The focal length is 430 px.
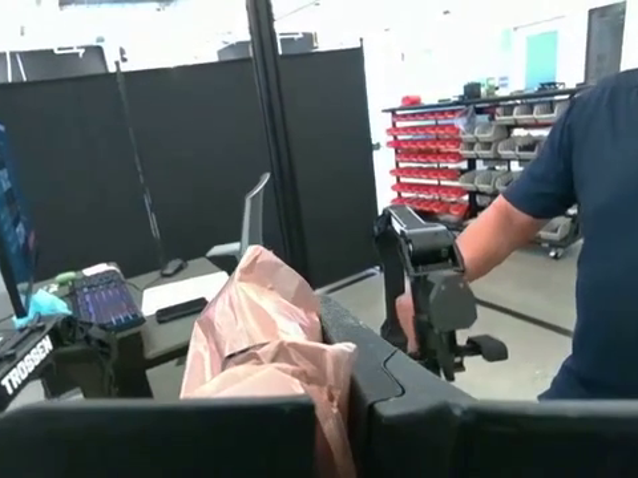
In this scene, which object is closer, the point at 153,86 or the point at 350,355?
the point at 350,355

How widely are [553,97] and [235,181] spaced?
2259mm

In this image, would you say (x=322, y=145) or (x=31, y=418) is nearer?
(x=31, y=418)

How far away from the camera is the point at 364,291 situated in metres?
3.148

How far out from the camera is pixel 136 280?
4.670 ft

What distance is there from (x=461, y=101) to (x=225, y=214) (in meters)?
2.165

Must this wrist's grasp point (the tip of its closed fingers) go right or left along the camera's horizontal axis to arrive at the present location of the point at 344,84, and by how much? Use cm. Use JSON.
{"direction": "right", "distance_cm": 16.5}

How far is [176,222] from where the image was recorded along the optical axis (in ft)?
7.943

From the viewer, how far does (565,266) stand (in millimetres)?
3179

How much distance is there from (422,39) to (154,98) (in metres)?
3.965

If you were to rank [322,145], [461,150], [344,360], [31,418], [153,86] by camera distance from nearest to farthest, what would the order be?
1. [31,418]
2. [344,360]
3. [153,86]
4. [322,145]
5. [461,150]

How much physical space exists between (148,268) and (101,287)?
1.257 meters

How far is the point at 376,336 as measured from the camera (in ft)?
0.269

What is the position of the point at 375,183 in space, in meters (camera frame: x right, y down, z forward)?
(0.397, -0.395, 3.150)

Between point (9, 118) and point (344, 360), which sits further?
point (9, 118)

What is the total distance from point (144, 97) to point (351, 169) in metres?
1.417

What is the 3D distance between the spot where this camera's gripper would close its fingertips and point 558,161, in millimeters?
682

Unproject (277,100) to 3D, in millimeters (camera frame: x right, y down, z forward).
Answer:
(-68, -222, 687)

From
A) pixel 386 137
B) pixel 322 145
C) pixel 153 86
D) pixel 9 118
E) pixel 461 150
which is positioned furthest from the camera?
pixel 386 137

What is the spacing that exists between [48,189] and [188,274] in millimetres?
1137

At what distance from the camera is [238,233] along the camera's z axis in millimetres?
2631

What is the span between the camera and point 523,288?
2.929 m

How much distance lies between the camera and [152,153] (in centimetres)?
229.9

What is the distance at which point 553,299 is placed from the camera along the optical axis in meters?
2.764

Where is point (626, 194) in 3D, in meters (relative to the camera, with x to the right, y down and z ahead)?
(0.398, -0.058, 0.593)

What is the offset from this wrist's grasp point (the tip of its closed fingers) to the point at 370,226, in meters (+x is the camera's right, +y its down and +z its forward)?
(0.364, -0.112, 3.085)

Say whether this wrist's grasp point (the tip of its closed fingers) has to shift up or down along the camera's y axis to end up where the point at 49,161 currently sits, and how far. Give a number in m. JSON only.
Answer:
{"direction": "up", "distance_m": 0.408}
